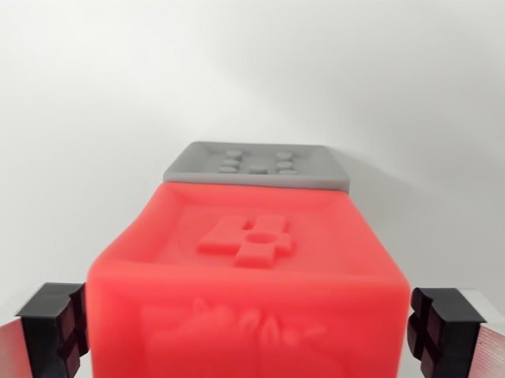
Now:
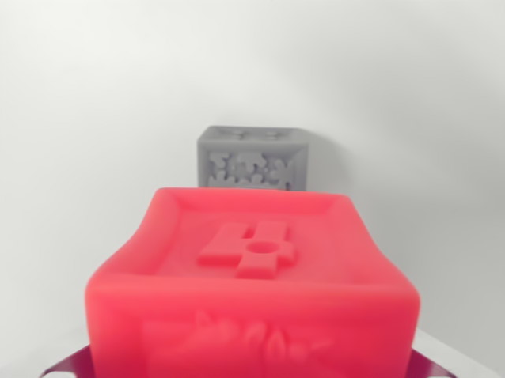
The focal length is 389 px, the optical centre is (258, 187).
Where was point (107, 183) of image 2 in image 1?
[43, 224]
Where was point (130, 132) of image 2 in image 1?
[75, 151]
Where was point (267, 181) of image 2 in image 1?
hidden
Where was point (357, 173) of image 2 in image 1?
[409, 211]
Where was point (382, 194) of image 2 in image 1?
[444, 242]
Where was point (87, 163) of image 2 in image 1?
[14, 195]
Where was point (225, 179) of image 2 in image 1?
hidden
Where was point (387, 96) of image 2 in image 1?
[459, 98]
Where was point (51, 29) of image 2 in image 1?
out of view
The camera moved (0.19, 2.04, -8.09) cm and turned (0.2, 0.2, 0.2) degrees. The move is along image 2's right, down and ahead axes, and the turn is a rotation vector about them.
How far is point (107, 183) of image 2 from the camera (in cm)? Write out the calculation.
In image 1: (43, 224)
Lens distortion: small
Corrected for the turn = (43, 224) rotated by (-0.2, -0.2, -0.2) degrees = (41, 226)
Disparity in x = 41 - 107 = -66 px
Pixels from centre = 41 - 258 = -217 px
Depth = (focal length × move right - pixels from centre × move ahead) / disparity = (389 × 0.19 - (-217) × (-8.09)) / (-66) = (73.91 - 1755.53) / (-66) = -1681.62 / (-66) = 25.5 cm
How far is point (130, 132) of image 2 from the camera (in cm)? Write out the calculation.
In image 1: (75, 151)
Lens distortion: small
Corrected for the turn = (75, 151) rotated by (-0.2, -0.2, -0.2) degrees = (73, 153)
Disparity in x = 73 - 130 = -57 px
Pixels from centre = 73 - 258 = -185 px
Depth = (focal length × move right - pixels from centre × move ahead) / disparity = (389 × 0.19 - (-185) × (-8.09)) / (-57) = (73.91 - 1496.65) / (-57) = -1422.74 / (-57) = 25.0 cm
